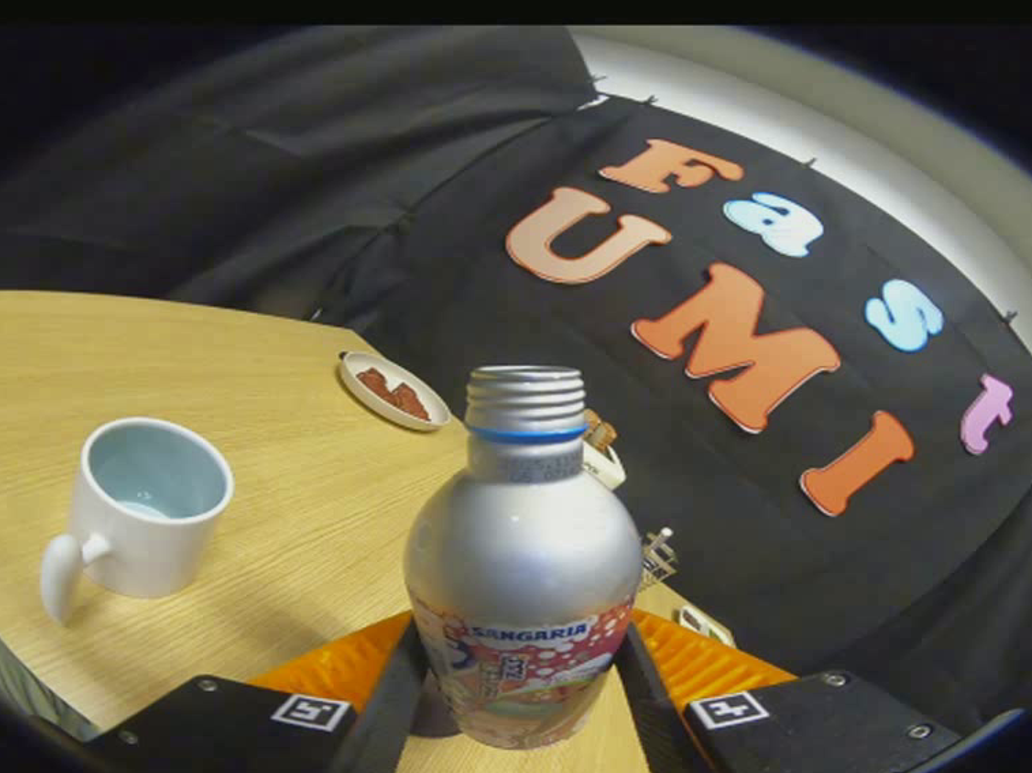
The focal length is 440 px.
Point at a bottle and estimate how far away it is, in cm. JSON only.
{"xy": [524, 542], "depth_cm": 10.0}
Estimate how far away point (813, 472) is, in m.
0.78
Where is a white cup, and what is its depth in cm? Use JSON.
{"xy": [154, 485], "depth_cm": 18.8}
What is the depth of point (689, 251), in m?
0.86
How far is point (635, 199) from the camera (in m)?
0.89
